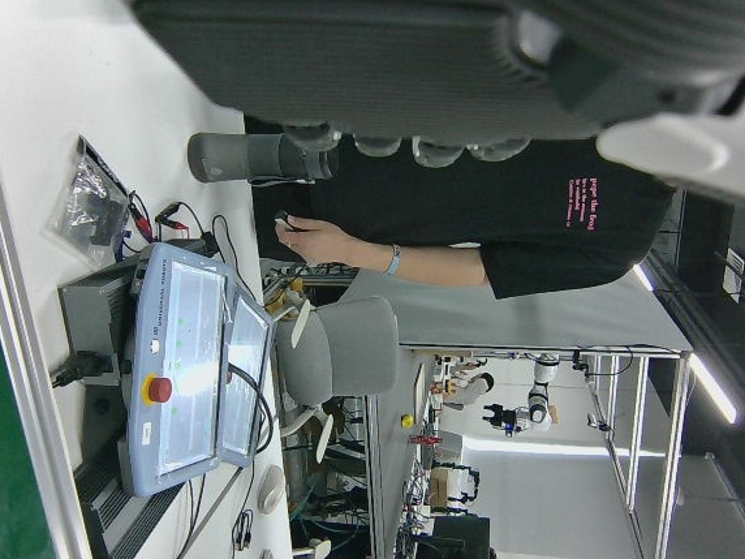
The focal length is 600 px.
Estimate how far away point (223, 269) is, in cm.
85.7
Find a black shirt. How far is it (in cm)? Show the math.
Pixel: (559, 218)
Opposite edges: (325, 220), (662, 218)
Span in the image = √((662 - 325)² + (220 - 218)²) = 337 px
Actual span ≈ 61.0 cm
Depth = focal length × actual span / span in the image = 600 × 61.0 / 337 = 108.6 cm
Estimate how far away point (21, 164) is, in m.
0.601
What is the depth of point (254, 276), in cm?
117.7
